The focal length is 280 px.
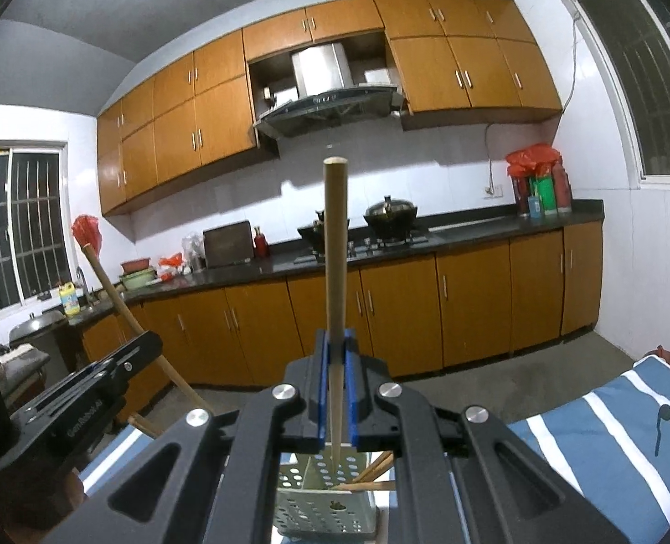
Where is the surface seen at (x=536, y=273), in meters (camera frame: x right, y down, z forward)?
(1.087, 0.010, 1.231)

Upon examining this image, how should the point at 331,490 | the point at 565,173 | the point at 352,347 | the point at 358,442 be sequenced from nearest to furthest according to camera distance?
the point at 358,442 < the point at 352,347 < the point at 331,490 < the point at 565,173

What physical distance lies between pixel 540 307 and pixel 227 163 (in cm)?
213.7

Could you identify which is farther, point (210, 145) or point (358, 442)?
point (210, 145)

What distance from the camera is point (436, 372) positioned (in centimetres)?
149.4

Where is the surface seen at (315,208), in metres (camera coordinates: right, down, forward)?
(-0.134, -0.435, 1.899)

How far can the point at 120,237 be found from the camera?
2.03 meters

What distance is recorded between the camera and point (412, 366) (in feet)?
4.79

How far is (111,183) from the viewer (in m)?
1.70

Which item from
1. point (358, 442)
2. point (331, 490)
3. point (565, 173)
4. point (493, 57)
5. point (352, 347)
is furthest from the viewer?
point (565, 173)

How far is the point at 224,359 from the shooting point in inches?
63.27

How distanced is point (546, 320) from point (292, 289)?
1476 mm

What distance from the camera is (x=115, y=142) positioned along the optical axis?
1612mm

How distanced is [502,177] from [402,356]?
141.9 centimetres

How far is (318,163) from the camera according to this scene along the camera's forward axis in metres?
1.83

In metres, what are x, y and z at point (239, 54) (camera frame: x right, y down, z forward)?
(-0.629, -1.429, 1.356)

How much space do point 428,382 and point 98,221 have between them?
2.70m

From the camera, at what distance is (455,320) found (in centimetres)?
135.8

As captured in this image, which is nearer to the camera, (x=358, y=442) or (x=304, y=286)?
(x=358, y=442)

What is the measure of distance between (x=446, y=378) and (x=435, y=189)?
121.1 cm

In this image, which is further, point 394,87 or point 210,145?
point 210,145

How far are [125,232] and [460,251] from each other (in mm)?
2731

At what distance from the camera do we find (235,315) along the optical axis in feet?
4.97
